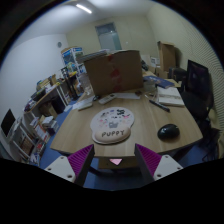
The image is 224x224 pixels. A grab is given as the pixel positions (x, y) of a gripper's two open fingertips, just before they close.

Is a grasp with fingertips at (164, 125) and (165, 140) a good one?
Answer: Yes

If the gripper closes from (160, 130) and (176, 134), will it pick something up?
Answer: No

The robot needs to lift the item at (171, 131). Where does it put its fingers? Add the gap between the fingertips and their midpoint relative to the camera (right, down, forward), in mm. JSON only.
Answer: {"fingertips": [[161, 126], [164, 140]], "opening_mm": 74, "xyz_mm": [210, 87, 308]}

